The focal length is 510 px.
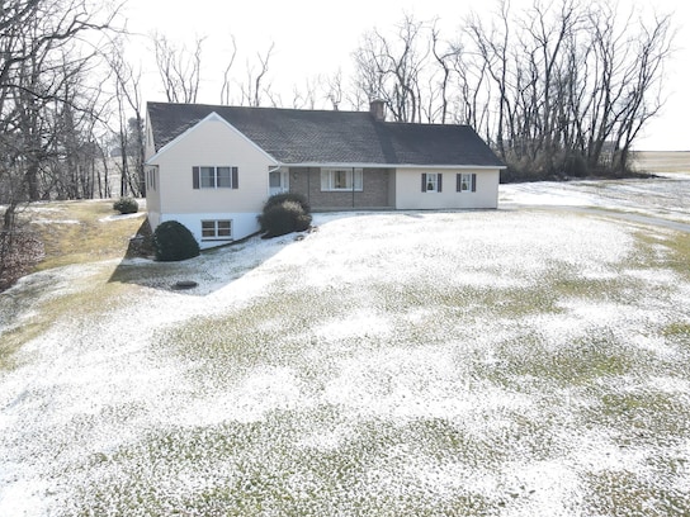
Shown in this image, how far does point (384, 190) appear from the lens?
32758 mm

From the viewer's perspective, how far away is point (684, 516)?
682cm

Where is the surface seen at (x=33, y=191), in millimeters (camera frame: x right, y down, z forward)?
(-14719, -3147, 23713)

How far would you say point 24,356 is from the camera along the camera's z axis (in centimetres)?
1253

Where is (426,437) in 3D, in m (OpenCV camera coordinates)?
(1.37, 3.02, 8.62)

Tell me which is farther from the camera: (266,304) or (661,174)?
(661,174)

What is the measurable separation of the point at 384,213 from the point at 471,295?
1488 cm

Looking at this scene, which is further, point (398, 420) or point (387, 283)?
point (387, 283)

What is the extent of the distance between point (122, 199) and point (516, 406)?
1317 inches

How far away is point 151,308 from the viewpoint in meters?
15.6

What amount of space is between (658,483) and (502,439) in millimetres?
2178

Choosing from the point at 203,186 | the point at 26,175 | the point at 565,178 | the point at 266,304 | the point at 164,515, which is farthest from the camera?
the point at 565,178

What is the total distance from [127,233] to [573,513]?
89.1 ft

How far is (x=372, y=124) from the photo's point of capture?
117ft

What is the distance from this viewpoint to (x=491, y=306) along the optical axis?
1457 cm

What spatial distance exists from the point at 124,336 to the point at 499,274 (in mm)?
11797

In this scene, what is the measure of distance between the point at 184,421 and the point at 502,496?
18.2ft

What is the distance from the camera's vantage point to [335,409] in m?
9.51

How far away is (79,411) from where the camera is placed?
9.73 meters

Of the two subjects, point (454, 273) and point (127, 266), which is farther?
point (127, 266)

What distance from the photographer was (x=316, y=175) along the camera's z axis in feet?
100

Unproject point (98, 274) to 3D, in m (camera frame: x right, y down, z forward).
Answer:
(-10.00, 0.64, 20.35)

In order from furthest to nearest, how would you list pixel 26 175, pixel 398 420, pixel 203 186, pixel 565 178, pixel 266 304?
pixel 565 178 → pixel 203 186 → pixel 26 175 → pixel 266 304 → pixel 398 420
